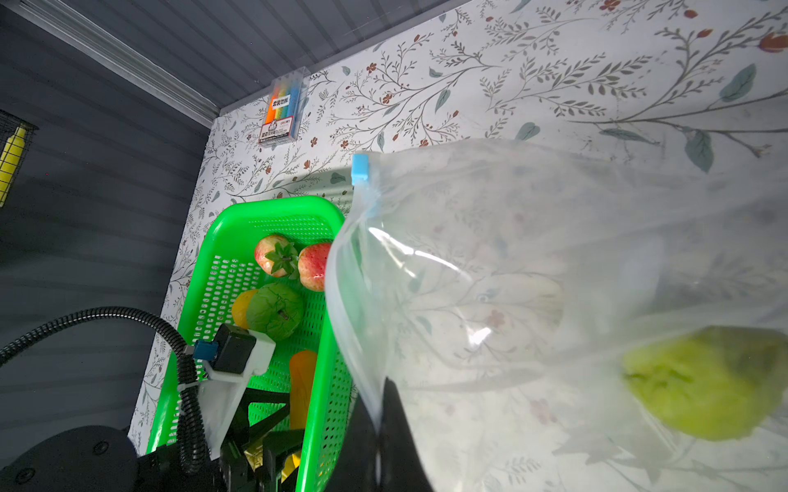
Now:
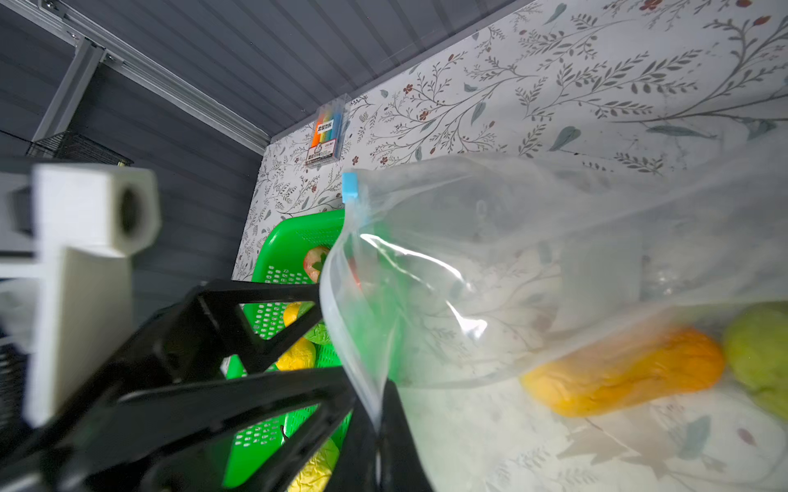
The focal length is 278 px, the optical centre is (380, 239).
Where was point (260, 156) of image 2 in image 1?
[207, 130]
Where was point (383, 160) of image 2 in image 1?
[343, 144]
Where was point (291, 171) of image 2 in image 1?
[242, 149]
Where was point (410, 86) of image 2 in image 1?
[374, 65]
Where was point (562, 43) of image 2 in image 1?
[526, 35]
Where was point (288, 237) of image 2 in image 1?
[237, 223]
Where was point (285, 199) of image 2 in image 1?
[236, 179]
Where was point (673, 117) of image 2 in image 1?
[623, 121]
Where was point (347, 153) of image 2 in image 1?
[305, 134]
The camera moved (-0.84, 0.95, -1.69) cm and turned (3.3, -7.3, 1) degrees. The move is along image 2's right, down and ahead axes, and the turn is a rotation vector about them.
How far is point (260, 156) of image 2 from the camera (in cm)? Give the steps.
In image 1: (207, 130)
Lens distortion: small
With the camera's turn undone = (207, 130) rotated by (-3.3, 7.3, -1) degrees = (254, 157)
Parallax in x = 254 - 260 = -6 px, too small to triangulate
Depth ~ 83.7 cm
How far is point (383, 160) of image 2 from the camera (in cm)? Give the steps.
In image 1: (343, 144)
Lens distortion: small
With the camera's turn undone = (343, 144) rotated by (-3.3, 7.3, -1) degrees = (378, 163)
Parallax in x = 378 - 383 = -5 px, too small to triangulate
Depth ~ 46.6 cm
